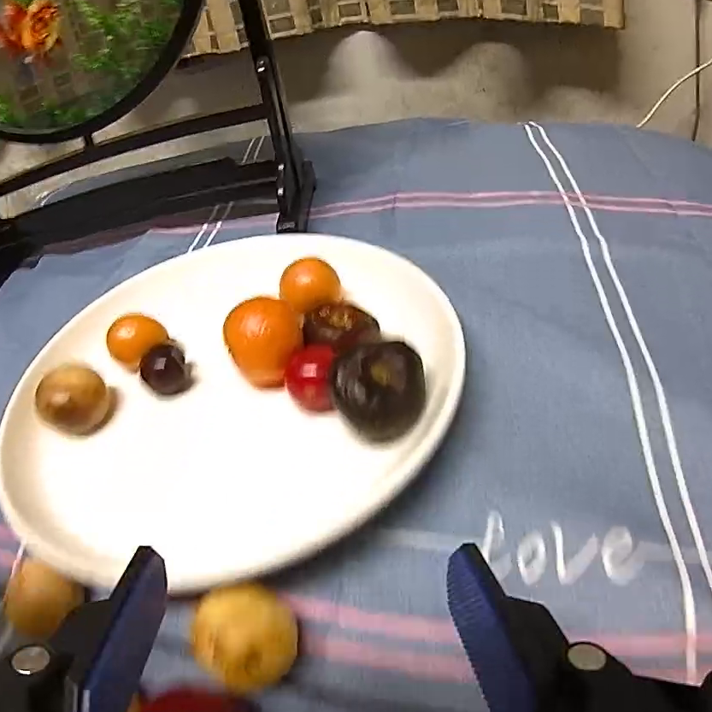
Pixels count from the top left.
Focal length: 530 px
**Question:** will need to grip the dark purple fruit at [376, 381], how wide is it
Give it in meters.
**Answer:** ~0.041 m

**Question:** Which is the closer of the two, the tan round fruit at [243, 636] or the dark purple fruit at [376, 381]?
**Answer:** the tan round fruit

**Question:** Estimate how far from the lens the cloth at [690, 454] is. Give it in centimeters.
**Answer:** ~19.4 cm

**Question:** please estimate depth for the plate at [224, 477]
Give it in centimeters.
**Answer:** ~25.0 cm

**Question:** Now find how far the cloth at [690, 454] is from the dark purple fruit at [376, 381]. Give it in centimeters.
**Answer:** ~15.1 cm

